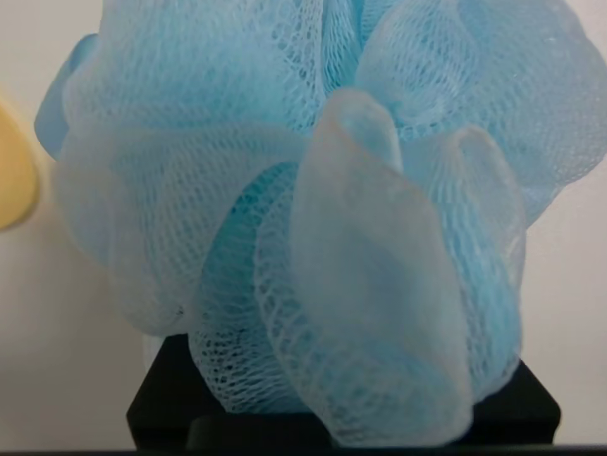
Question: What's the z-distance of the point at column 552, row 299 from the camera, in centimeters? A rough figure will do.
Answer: 21 cm

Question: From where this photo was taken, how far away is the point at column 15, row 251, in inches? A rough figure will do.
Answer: 7 in

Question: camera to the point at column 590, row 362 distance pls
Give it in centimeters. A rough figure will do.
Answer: 22 cm

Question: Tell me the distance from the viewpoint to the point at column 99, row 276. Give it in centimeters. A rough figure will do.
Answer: 18 cm

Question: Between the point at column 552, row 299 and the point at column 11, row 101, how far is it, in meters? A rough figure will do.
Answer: 0.26 m

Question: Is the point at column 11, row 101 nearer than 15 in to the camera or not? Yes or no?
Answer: Yes

